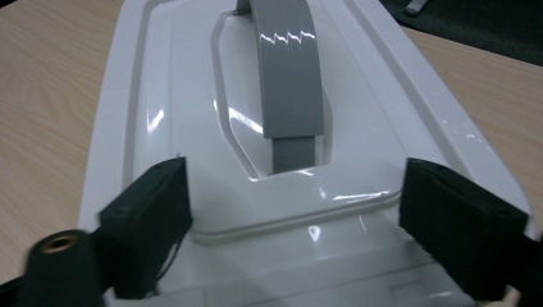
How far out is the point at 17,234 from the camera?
24.3cm

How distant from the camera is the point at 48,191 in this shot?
26.5cm

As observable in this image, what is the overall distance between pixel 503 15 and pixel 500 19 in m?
0.044

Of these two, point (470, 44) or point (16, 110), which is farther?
point (470, 44)

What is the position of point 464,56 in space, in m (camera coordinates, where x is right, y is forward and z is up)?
(0.241, 0.344, 0.120)

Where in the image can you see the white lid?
[194, 96]

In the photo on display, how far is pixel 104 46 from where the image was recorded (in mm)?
387

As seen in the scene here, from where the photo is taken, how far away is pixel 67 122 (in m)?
0.313

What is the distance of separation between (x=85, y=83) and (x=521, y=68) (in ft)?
1.744

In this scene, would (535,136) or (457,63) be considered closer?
(535,136)

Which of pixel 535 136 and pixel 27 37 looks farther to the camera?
pixel 27 37

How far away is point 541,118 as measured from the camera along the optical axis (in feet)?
0.944

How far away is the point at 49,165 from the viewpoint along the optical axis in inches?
11.09

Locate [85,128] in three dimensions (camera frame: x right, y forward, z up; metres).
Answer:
(-0.206, 0.307, 0.027)

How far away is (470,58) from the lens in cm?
34.2

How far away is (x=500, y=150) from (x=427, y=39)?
17.9cm

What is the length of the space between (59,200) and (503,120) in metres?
0.449

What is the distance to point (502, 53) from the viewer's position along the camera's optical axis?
1237 mm

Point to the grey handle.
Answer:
[288, 77]
